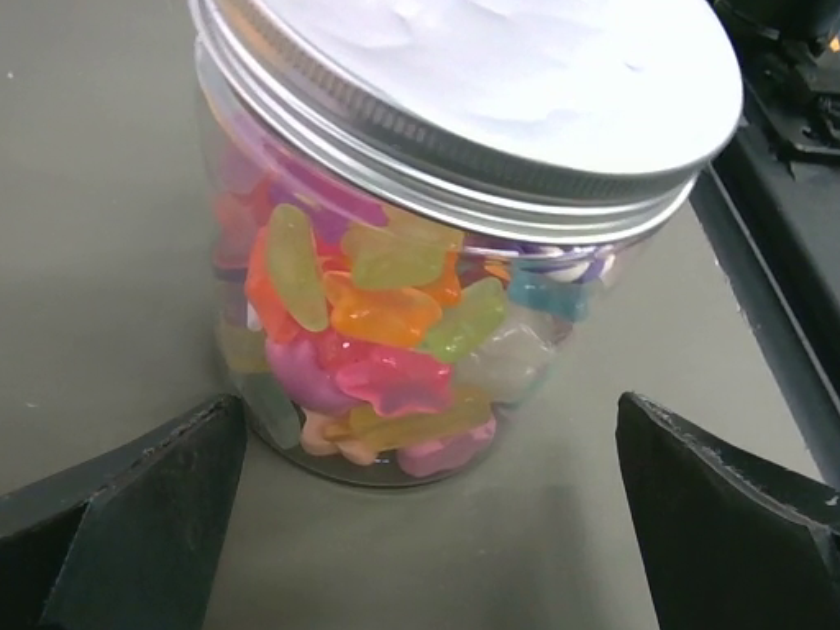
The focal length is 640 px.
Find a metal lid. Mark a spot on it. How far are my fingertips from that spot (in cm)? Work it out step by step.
Where the fingertips would meet: at (427, 411), depth ≈ 14.9 cm
Metal lid: at (537, 89), depth ≈ 7.7 cm
Forward = object depth - fingertip depth = 7.7 - 14.9 = -7.2 cm
Right of the fingertips ≈ 1.3 cm
Down from the fingertips ≈ -4.8 cm
Straight-line distance = sqrt(forward^2 + right^2 + down^2) = sqrt((-7.2)^2 + 1.3^2 + (-4.8)^2) = 8.8 cm
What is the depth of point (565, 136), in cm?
7.4
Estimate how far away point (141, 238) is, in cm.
17.8
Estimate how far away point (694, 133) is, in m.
0.082
